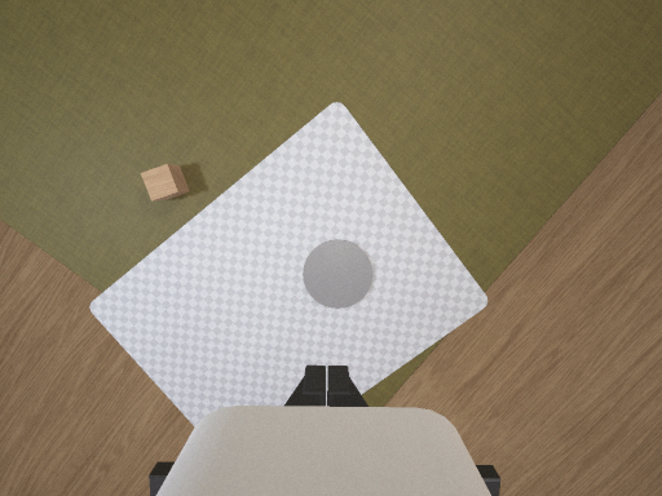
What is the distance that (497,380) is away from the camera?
135.5cm

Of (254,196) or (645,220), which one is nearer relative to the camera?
(254,196)

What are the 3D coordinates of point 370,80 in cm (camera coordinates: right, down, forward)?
(4.6, -19.3, 42.4)

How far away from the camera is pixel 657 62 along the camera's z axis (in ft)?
1.359

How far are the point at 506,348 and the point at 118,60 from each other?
4.575 ft

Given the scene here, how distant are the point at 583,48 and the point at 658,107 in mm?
1131

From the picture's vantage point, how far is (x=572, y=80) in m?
0.419

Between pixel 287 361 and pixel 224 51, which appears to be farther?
pixel 287 361

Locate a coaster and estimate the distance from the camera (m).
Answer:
(338, 274), 0.456 m

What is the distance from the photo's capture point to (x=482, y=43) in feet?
1.363

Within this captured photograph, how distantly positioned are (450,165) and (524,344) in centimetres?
114.4

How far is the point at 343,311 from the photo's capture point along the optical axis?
1.533 feet

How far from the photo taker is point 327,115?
16.96 inches

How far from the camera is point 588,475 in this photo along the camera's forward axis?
55.35 inches

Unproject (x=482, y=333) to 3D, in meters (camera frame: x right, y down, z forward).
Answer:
(0.549, 0.311, 1.329)

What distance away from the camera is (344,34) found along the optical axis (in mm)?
417

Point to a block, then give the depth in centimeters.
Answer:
(164, 182), 41.5 centimeters

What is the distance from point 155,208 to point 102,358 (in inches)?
47.89
